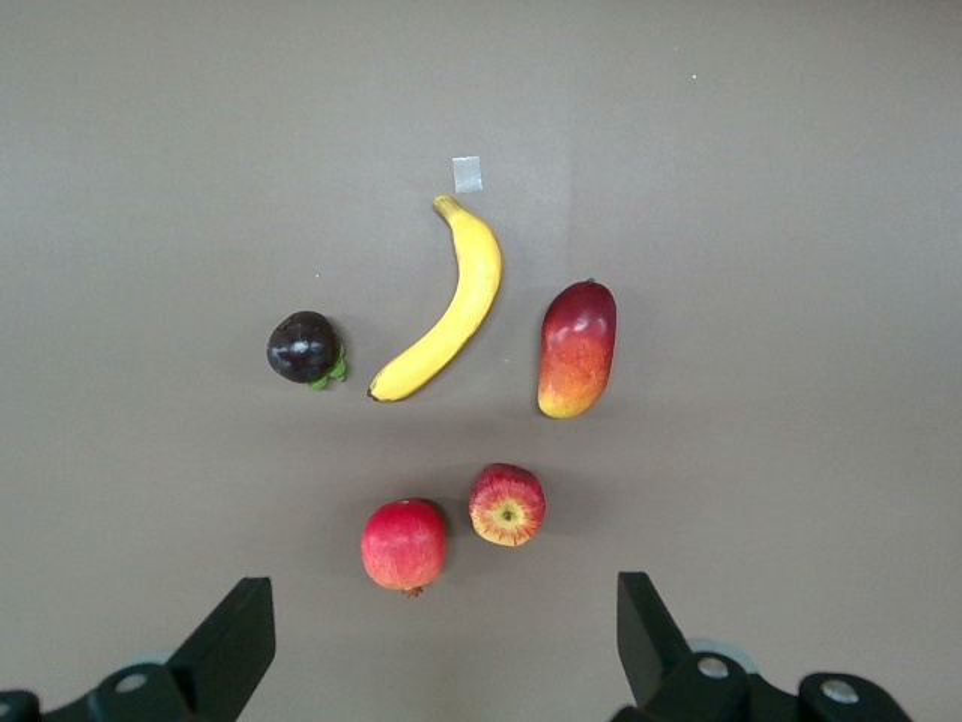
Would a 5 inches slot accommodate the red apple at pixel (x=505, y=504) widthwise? Yes
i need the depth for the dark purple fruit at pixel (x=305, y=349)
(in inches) 19.2 inches
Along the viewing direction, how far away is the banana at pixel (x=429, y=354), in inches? 20.0 inches
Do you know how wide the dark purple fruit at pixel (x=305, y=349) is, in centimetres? 6.3 centimetres
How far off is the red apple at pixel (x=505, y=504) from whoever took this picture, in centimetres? 49.5 centimetres
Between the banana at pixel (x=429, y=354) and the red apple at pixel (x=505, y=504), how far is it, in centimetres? 14.5 centimetres
